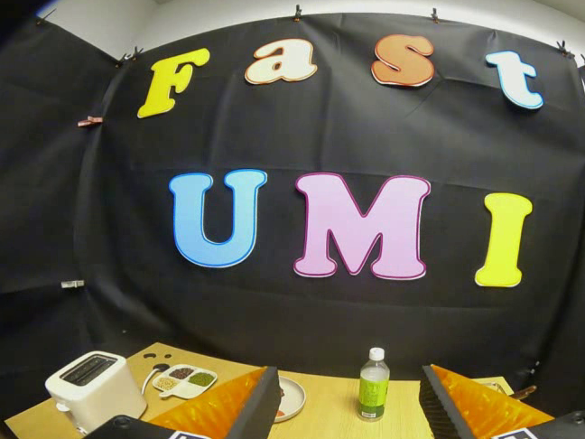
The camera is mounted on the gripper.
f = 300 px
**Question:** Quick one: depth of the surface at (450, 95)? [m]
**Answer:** 0.740

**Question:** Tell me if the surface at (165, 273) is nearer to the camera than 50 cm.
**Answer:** no

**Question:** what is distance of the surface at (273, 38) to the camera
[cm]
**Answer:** 89.1

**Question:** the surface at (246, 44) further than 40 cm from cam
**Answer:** yes

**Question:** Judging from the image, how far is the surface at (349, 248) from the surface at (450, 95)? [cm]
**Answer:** 62.4

